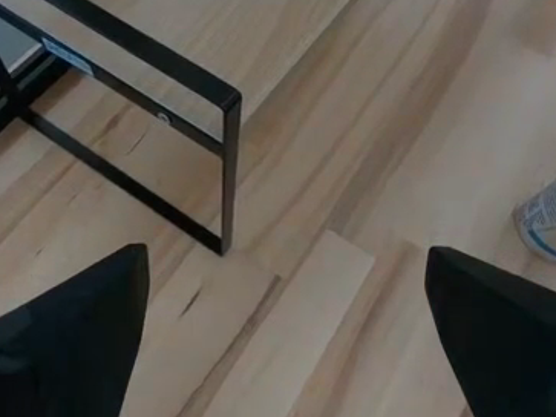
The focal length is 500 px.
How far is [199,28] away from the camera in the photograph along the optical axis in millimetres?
247

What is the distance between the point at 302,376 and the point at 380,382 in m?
0.051

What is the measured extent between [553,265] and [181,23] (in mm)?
316

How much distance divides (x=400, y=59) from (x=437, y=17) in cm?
6.8

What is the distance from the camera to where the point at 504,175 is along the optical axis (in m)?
0.406

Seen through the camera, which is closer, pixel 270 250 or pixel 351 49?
pixel 270 250

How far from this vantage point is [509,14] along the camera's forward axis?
48.3cm

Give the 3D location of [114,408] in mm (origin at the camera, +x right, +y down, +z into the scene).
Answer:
(-29, 35, 86)

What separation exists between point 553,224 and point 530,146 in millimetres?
98

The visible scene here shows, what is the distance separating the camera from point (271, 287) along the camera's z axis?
1.141ft

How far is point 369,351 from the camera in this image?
337 millimetres

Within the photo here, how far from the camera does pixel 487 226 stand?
0.386 meters

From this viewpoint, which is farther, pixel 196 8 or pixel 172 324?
pixel 172 324

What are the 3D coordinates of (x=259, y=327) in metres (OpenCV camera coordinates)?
(-0.013, 0.079, 0.336)

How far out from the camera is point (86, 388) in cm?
7.5

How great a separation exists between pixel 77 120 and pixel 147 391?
0.214 meters

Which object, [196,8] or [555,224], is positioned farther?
[555,224]

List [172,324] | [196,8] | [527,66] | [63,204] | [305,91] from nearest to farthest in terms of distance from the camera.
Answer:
[196,8] → [172,324] → [63,204] → [305,91] → [527,66]

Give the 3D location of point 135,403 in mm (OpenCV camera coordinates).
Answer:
(-89, 121, 308)

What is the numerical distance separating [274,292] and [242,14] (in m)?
0.185

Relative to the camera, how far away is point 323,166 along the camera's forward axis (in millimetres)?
392

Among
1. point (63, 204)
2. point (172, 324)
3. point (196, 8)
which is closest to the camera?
point (196, 8)

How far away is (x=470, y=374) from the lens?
0.305 ft
